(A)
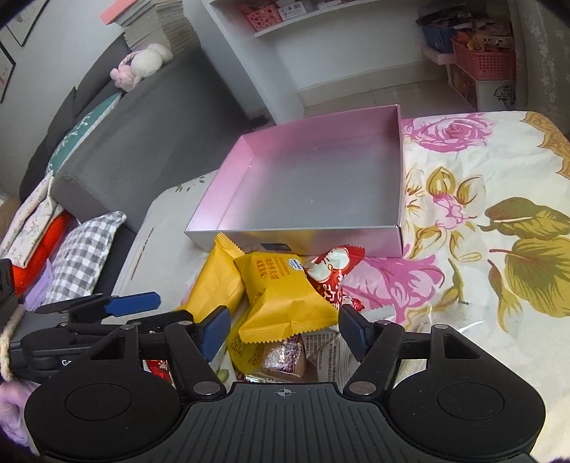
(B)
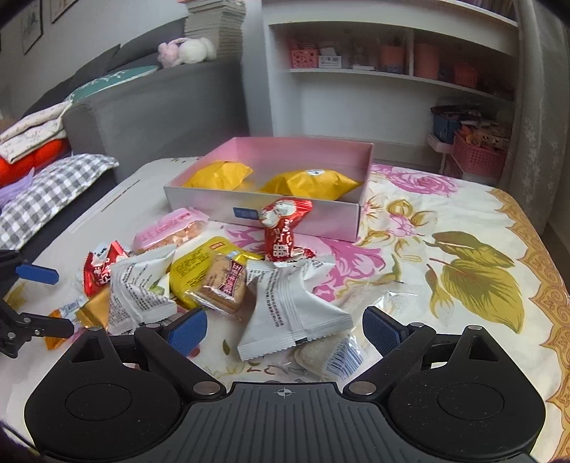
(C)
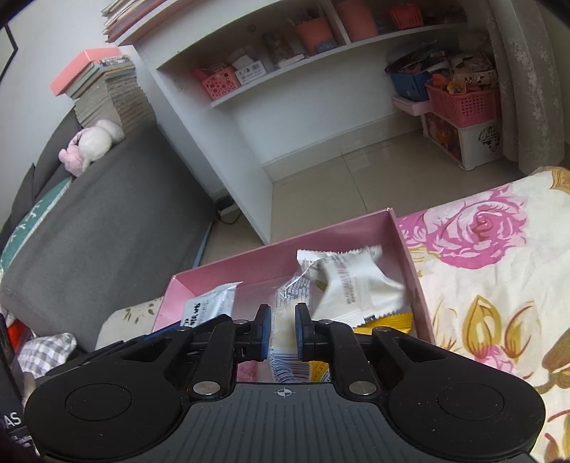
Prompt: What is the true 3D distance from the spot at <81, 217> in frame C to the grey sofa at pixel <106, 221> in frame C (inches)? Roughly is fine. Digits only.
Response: 3

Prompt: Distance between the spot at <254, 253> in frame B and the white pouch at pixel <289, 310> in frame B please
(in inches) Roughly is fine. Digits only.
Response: 5

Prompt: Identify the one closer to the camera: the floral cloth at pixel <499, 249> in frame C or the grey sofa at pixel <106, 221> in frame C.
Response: floral cloth

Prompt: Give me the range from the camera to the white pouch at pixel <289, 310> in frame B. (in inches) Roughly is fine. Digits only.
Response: 7

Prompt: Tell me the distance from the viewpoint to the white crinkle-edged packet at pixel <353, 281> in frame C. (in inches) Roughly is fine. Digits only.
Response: 7

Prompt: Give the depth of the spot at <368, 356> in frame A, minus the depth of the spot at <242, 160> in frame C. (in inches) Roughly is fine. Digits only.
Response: -31

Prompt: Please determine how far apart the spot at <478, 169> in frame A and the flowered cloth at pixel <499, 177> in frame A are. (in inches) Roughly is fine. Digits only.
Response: 1

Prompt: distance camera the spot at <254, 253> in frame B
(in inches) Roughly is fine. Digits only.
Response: 11

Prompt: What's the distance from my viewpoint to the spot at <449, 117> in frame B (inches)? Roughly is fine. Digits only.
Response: 33

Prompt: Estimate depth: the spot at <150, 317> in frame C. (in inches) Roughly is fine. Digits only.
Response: 13

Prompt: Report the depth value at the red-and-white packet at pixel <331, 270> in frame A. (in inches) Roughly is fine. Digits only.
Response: 8

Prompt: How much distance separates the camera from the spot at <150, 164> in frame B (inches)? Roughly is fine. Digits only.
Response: 21

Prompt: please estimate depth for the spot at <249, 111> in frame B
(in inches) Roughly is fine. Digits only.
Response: 46

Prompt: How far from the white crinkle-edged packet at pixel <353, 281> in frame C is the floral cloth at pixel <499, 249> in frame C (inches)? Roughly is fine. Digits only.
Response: 6

